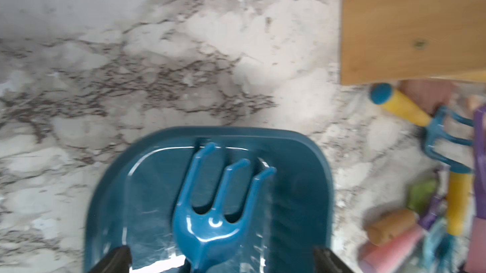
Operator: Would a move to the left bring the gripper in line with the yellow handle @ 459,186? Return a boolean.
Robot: false
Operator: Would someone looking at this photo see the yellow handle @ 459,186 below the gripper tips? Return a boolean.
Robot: false
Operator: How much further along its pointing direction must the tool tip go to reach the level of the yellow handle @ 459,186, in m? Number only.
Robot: 0.188
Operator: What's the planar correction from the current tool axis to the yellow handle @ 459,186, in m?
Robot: right: 0.342, down: 0.121
